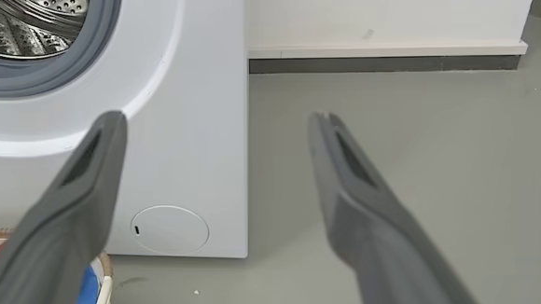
Let me know the depth of the spot at x=349, y=18. I need it in inches. Answer: around 43.5 in
quick check: the spot at x=367, y=131 or the spot at x=143, y=223 closer to cam? Answer: the spot at x=143, y=223
How much distance separates the camera from the spot at x=243, y=282 in inches? Answer: around 28.8 in
Tell me which of the spot at x=369, y=223 and the spot at x=447, y=223 sits nearer to the lens. Answer: the spot at x=369, y=223
